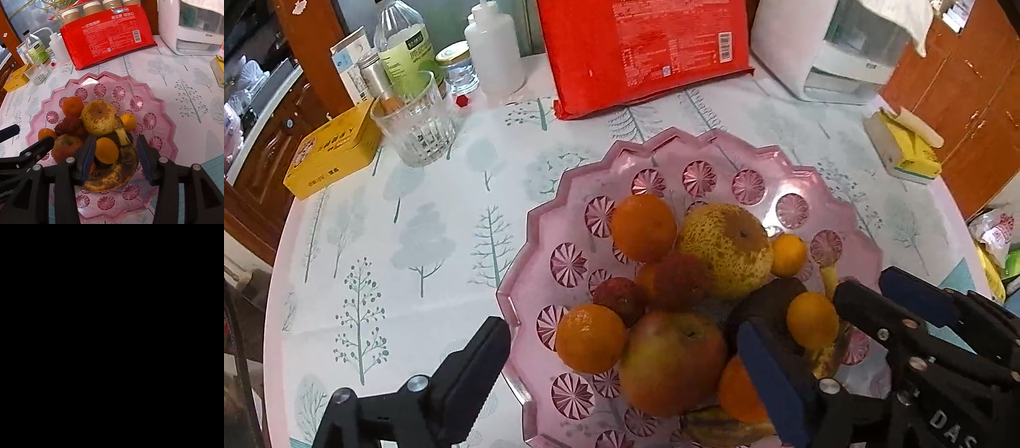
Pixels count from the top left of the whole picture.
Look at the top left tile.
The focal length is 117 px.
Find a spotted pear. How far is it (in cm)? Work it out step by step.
Position in the image: (99, 118)
Edge pixels: (92, 100), (107, 133)
Size in pixels = √((107 - 92)² + (133 - 100)²) = 36 px
Actual size ≈ 6.4 cm
Depth = focal length · actual size / size in pixels = 117 · 6.4 / 36 = 20.8 cm
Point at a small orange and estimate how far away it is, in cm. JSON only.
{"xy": [107, 150], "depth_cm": 15.0}
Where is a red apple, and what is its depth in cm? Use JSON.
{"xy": [66, 145], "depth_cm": 17.5}
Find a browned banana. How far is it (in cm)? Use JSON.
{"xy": [113, 174], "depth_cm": 14.6}
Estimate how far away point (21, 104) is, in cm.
34.5
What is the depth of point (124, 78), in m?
0.222
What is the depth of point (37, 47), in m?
0.356
